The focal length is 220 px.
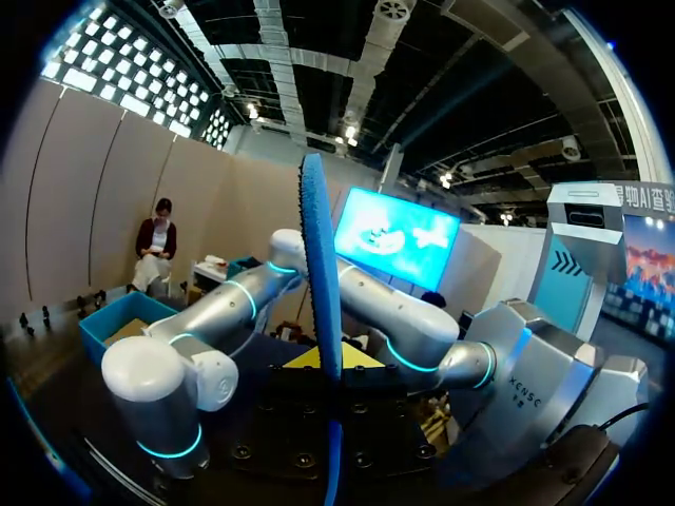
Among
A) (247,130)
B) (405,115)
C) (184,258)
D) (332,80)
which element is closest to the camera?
(184,258)

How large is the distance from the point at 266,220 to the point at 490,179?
625.4cm

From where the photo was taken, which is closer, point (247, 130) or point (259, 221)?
point (259, 221)

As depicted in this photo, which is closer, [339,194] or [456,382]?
[456,382]

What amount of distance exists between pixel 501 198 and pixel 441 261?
221.89 inches

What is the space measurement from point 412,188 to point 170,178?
682.7cm

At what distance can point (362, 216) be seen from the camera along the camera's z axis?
6.574 feet

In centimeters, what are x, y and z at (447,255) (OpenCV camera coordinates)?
(91.3, -2.3, 165.9)

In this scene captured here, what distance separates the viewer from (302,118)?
533.3cm

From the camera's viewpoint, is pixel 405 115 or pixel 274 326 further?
pixel 405 115

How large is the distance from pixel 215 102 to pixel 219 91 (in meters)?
0.475

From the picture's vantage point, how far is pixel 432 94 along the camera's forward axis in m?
3.264

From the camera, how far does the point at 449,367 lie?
0.377 meters

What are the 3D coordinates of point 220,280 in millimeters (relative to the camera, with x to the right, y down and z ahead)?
(-982, 193, 1727)

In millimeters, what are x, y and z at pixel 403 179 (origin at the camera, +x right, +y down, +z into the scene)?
(2243, -2608, 6838)

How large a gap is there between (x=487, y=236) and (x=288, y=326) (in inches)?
122.43

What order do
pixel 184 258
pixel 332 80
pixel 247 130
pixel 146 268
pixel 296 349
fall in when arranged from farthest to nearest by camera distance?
pixel 247 130
pixel 332 80
pixel 184 258
pixel 146 268
pixel 296 349

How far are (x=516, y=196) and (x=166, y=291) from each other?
25.297ft

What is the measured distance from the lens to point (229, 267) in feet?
5.637

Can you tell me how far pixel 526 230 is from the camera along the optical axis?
2203mm

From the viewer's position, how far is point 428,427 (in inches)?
60.32

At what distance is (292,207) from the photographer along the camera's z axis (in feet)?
7.748

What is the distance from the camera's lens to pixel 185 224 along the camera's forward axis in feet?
7.176
